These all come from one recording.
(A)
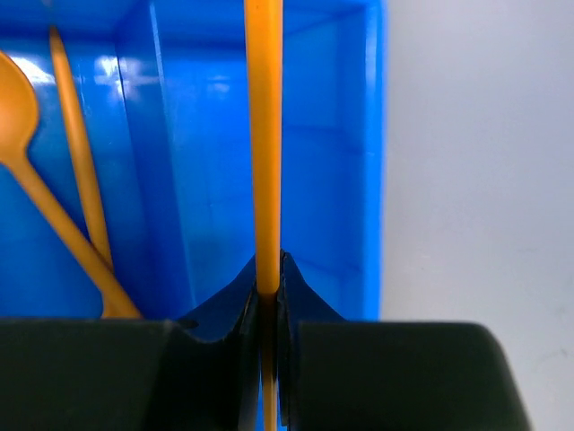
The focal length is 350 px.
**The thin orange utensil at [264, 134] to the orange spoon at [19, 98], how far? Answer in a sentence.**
Measured in 3D, the distance from the thin orange utensil at [264, 134] to the orange spoon at [19, 98] is 12.5 centimetres.

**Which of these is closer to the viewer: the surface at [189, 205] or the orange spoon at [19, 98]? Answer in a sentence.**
The nearer to the camera, of the surface at [189, 205] and the orange spoon at [19, 98], is the orange spoon at [19, 98].

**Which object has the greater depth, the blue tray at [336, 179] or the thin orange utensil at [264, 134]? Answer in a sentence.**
In this photo, of the blue tray at [336, 179] and the thin orange utensil at [264, 134], the more distant one is the blue tray.

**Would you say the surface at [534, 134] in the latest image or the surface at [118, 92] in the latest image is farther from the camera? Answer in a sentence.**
Between the surface at [534, 134] in the latest image and the surface at [118, 92] in the latest image, the object deeper in the scene is the surface at [534, 134] in the latest image.

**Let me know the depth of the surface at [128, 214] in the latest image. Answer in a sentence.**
The surface at [128, 214] in the latest image is at a depth of 17.7 centimetres.

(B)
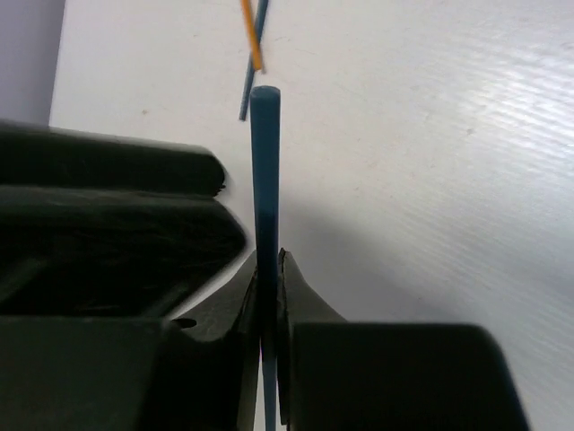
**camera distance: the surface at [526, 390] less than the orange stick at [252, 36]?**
yep

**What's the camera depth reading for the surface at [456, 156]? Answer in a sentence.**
The distance between the lens and the surface at [456, 156] is 19.0 centimetres.

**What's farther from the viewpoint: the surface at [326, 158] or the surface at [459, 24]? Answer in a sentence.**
When the surface at [326, 158] and the surface at [459, 24] are compared by camera distance, the farther is the surface at [326, 158].

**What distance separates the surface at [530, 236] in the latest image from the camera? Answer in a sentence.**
The depth of the surface at [530, 236] in the latest image is 17.1 centimetres.

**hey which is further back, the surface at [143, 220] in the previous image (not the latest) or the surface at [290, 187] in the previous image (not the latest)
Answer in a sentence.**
Seen from the camera, of the surface at [143, 220] in the previous image (not the latest) and the surface at [290, 187] in the previous image (not the latest) the further one is the surface at [290, 187] in the previous image (not the latest).

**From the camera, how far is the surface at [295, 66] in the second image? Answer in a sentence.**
Looking through the camera, the surface at [295, 66] in the second image is about 25.1 centimetres away.

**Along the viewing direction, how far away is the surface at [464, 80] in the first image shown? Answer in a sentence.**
The image puts the surface at [464, 80] in the first image shown at a depth of 23.5 centimetres.

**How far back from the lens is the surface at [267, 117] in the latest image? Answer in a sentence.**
The surface at [267, 117] in the latest image is at a depth of 8.1 centimetres.

